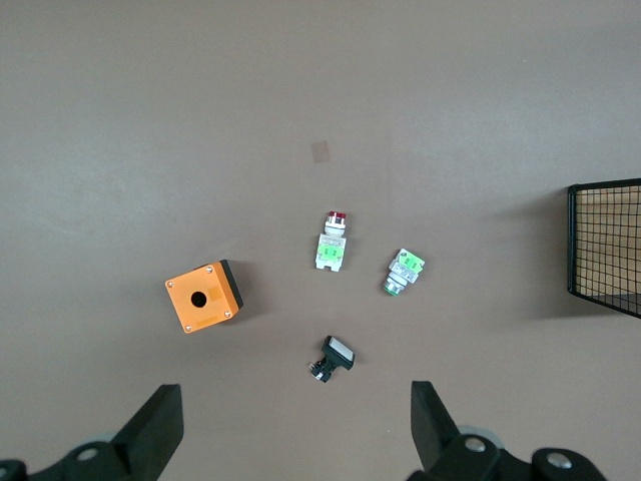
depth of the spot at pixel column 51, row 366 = 60.2 centimeters
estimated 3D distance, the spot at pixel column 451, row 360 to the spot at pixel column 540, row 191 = 27.8 centimeters
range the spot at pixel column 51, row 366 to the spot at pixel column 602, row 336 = 84.3 centimeters
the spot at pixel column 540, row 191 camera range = 55.3 centimeters
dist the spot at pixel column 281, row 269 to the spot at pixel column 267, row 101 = 24.1 centimeters
